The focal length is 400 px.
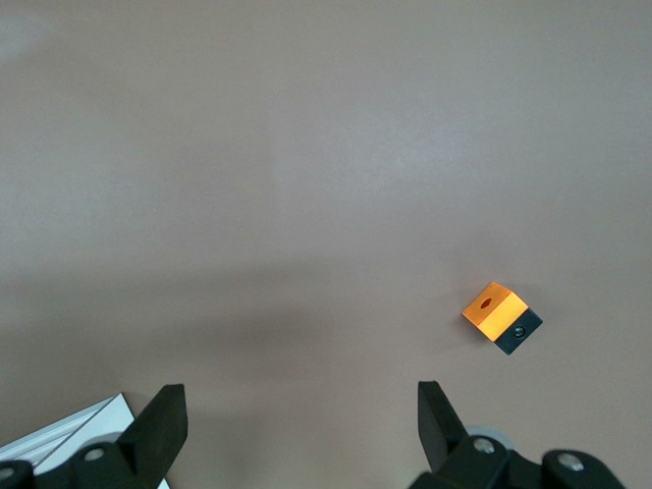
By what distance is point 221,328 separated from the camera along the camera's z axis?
0.650 m

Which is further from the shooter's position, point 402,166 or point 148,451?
point 402,166

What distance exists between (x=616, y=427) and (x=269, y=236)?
0.658m

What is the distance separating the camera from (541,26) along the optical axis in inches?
22.77

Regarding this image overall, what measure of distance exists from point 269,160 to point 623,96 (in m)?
0.545

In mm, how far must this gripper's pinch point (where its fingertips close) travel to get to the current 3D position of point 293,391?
532

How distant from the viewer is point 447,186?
612 millimetres

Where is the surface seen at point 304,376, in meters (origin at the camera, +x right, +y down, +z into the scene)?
(-0.041, 0.217, 0.657)

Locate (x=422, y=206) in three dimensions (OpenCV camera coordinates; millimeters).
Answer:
(147, -62, 617)

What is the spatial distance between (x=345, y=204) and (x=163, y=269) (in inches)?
12.38

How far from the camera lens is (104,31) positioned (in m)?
0.597

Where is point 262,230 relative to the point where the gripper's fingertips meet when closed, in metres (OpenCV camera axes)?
(-0.095, -0.084, 0.465)

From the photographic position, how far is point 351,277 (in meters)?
0.634

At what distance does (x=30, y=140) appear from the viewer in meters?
0.621

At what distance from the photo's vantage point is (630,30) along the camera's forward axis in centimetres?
57.5

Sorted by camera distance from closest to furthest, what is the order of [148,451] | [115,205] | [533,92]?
[148,451] → [533,92] → [115,205]

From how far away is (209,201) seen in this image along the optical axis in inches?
24.63

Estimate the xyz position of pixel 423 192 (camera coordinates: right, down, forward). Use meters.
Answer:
(0.147, -0.084, 0.614)

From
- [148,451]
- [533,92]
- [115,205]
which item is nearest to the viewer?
[148,451]

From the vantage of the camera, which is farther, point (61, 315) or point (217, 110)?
point (61, 315)

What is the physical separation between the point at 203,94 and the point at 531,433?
2.524ft

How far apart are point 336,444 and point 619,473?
0.480m

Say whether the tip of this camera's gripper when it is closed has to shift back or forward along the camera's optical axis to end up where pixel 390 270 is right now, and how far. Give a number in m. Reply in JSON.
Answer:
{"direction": "forward", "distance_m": 0.467}

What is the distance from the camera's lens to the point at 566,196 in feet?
1.995

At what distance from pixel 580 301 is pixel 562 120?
11.23 inches

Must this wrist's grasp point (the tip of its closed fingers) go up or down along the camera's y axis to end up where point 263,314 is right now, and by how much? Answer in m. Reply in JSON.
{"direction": "down", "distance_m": 0.052}

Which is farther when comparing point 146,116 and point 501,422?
point 501,422
